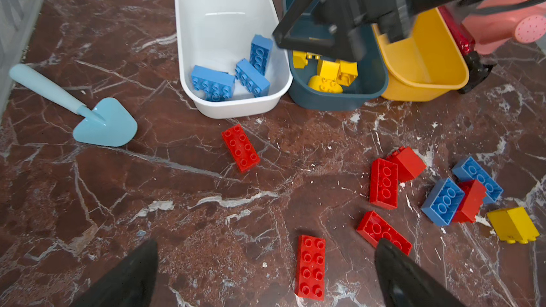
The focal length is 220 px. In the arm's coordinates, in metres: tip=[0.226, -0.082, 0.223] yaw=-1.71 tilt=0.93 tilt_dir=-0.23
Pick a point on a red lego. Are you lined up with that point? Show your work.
Red lego: pixel (309, 266)
Going straight down, the gripper lands at: (243, 248)
Error right in the picture ≈ 0.084 m
Error up in the picture ≈ -0.021 m
Picture right, in the arm's axes = (cos(yaw), sin(yaw)) = (cos(-1.71), sin(-1.71)) = (-0.139, -0.990)
Picture up, in the arm's axes = (-sin(yaw), cos(yaw)) = (0.990, -0.139)
Move = error right * picture right + error up * picture up = 0.084 * (-0.139, -0.990) + (-0.021) * (0.990, -0.139) = (-0.032, -0.080) m
New position = tip + move = (0.226, -0.082) + (-0.032, -0.080) = (0.194, -0.162) m
Distance to move = sqrt((-0.032)^2 + (-0.080)^2) = 0.086 m
Lined up (within 0.02 m)? 0.086 >= 0.02, so no
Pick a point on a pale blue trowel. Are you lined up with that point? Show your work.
Pale blue trowel: pixel (103, 123)
Going straight down, the gripper lands at: (243, 248)
Error right in the picture ≈ -0.213 m
Error up in the picture ≈ 0.156 m
Picture right, in the arm's axes = (cos(yaw), sin(yaw)) = (cos(-1.71), sin(-1.71)) = (-0.139, -0.990)
Picture up, in the arm's axes = (-sin(yaw), cos(yaw)) = (0.990, -0.139)
Move = error right * picture right + error up * picture up = -0.213 * (-0.139, -0.990) + 0.156 * (0.990, -0.139) = (0.184, 0.189) m
New position = tip + move = (0.226, -0.082) + (0.184, 0.189) = (0.410, 0.107) m
Distance to move = sqrt(0.184^2 + 0.189^2) = 0.264 m
Lined up (within 0.02 m)? 0.264 >= 0.02, so no
